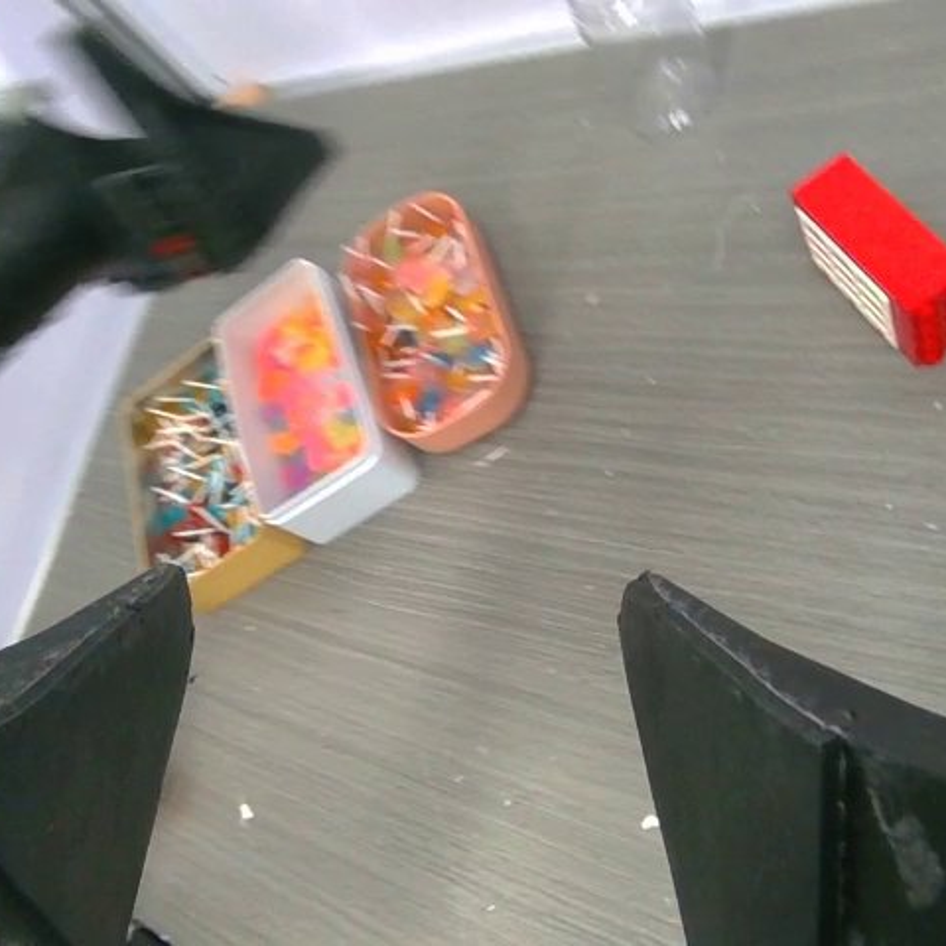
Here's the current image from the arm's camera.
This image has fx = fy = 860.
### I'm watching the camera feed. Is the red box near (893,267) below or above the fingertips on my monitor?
In the image, the red box near (893,267) is above the fingertips.

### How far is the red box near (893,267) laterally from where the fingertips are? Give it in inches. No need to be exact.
That's 9in to the right.

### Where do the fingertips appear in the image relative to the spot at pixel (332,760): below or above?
In the image, the fingertips are above the spot at pixel (332,760).

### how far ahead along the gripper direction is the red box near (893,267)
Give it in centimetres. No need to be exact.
Approx. 25cm.

